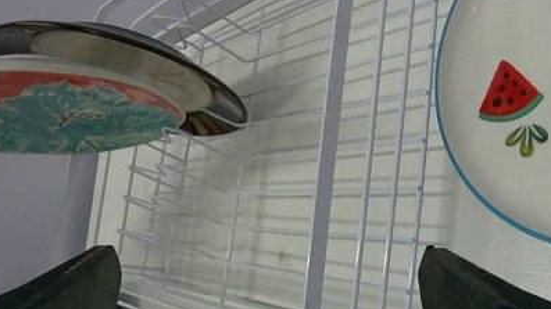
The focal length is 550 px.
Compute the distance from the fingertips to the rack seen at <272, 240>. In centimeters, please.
31.2 cm
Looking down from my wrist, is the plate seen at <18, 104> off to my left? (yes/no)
yes
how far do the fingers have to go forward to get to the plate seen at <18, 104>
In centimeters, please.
22.0 cm
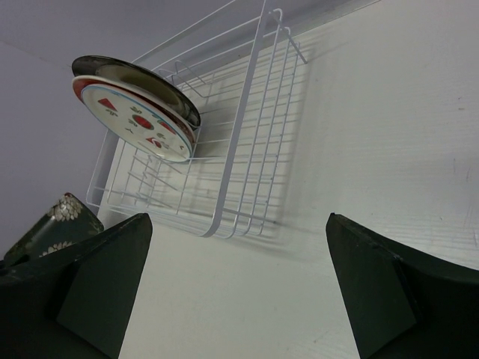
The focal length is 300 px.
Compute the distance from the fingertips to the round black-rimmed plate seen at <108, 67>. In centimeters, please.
36.8 cm
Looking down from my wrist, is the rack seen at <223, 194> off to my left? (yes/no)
yes
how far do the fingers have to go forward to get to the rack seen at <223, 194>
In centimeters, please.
10.1 cm
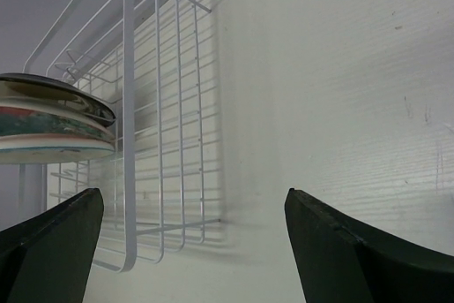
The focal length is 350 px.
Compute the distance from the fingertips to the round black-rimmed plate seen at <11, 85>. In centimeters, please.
34.5 cm
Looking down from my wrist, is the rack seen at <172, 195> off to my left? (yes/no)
yes
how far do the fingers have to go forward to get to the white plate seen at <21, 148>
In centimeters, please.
17.3 cm
